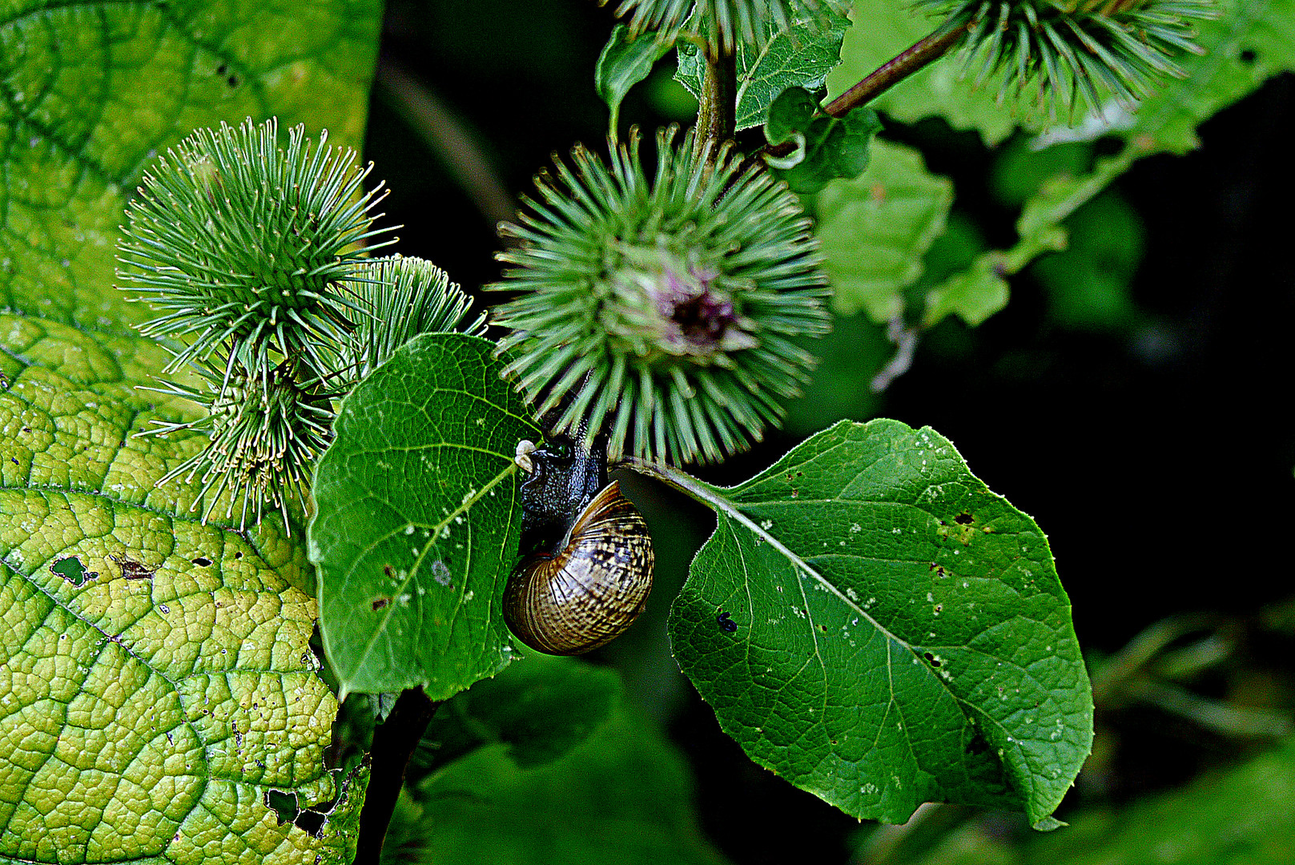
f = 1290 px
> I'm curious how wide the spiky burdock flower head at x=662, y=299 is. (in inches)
Approximately 1.4 inches.
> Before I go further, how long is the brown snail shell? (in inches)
Approximately 0.9 inches.
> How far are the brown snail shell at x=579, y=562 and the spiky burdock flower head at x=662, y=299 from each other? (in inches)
Approximately 1.2 inches.
